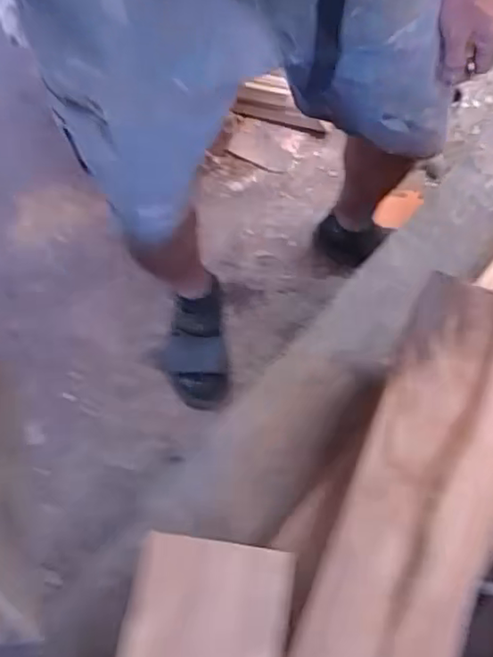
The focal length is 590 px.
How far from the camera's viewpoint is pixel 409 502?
43.0cm

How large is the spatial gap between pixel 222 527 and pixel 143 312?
0.67m

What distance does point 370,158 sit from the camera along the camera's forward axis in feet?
2.79

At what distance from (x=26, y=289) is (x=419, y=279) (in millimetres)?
811

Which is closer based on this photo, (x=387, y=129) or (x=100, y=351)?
(x=387, y=129)

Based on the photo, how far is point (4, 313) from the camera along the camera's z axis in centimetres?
117.8

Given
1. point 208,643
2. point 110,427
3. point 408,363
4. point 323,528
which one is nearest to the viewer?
point 208,643

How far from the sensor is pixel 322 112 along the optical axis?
2.411 feet

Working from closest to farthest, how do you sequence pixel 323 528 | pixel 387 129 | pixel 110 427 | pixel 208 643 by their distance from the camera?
pixel 208 643
pixel 323 528
pixel 387 129
pixel 110 427

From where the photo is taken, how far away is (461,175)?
2.460 ft

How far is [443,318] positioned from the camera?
48.6 centimetres

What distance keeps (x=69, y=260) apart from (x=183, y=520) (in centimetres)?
73.5

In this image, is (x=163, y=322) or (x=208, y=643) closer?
(x=208, y=643)

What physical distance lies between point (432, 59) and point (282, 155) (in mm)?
681

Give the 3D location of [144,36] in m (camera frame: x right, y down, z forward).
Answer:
(-0.079, -0.231, 0.464)

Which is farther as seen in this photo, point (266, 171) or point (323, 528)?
point (266, 171)

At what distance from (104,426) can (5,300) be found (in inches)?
12.81

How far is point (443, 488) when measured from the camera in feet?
1.42

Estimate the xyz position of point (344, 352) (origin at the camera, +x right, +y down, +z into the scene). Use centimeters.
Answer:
(11.5, 2.7, 68.4)

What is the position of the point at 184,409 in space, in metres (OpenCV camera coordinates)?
(-0.105, 0.141, 1.059)

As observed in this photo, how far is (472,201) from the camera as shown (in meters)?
0.74

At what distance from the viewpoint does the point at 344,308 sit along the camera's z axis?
708mm

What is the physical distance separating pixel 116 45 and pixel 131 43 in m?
0.01
